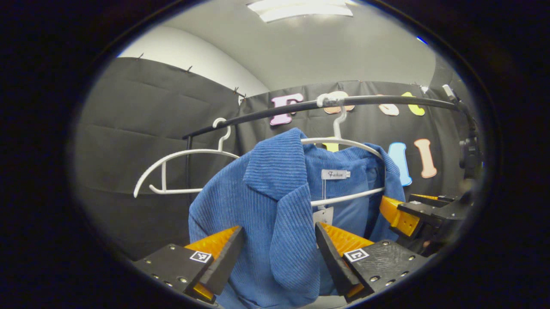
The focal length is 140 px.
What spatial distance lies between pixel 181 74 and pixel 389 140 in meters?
1.619

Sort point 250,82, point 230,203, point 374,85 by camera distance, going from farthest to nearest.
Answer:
point 250,82, point 374,85, point 230,203

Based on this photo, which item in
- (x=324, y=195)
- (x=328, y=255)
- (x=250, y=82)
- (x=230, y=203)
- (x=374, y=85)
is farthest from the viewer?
(x=250, y=82)

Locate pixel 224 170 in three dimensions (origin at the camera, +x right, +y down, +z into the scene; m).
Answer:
(-0.057, 0.018, 0.147)

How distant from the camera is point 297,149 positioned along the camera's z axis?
14.1 centimetres

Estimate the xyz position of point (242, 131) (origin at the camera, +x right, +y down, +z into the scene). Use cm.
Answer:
(-27.3, -23.2, 113.8)

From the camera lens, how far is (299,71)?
6.609ft

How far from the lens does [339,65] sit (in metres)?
1.648

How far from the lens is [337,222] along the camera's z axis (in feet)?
0.597

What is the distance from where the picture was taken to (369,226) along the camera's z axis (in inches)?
7.83

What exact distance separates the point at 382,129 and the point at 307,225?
2.796 ft

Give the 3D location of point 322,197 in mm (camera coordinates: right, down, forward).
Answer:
(70, 69, 182)

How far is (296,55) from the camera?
1615 millimetres

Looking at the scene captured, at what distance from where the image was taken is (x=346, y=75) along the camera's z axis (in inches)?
74.05

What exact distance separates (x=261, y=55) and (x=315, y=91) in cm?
147.7

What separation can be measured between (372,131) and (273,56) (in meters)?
2.011

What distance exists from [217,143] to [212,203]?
1008 mm

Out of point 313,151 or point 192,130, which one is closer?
point 313,151

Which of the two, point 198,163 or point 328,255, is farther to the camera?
point 198,163

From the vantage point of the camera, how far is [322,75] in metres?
2.036

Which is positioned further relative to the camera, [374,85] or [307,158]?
[374,85]

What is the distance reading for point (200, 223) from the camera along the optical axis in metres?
0.124

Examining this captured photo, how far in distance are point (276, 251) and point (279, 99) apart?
46.90 inches
